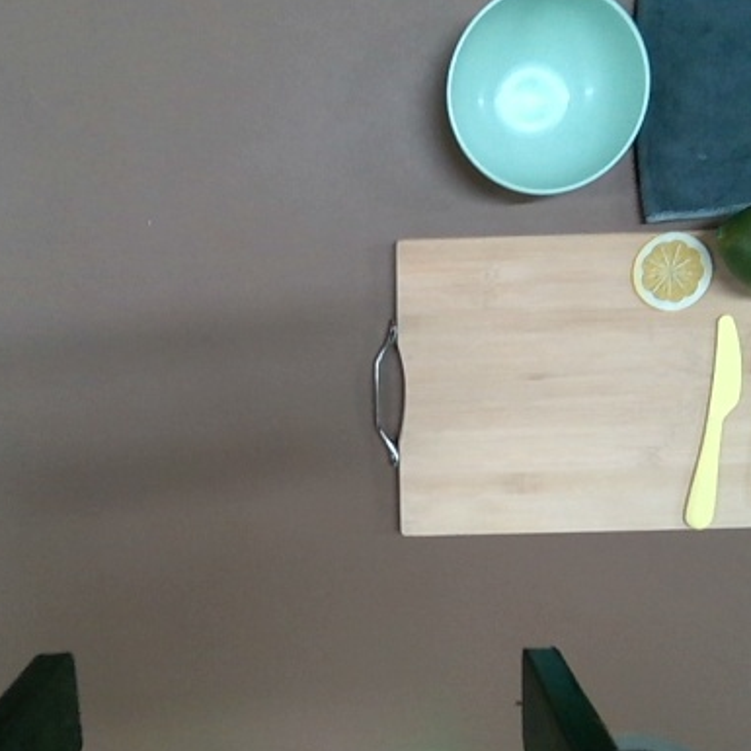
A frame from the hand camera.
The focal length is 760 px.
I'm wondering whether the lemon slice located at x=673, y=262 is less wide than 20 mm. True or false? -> false
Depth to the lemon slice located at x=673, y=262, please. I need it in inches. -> 21.9 in
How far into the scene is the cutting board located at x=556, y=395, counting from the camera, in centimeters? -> 58.5 cm
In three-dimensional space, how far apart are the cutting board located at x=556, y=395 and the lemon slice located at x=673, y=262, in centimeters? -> 13.0 cm
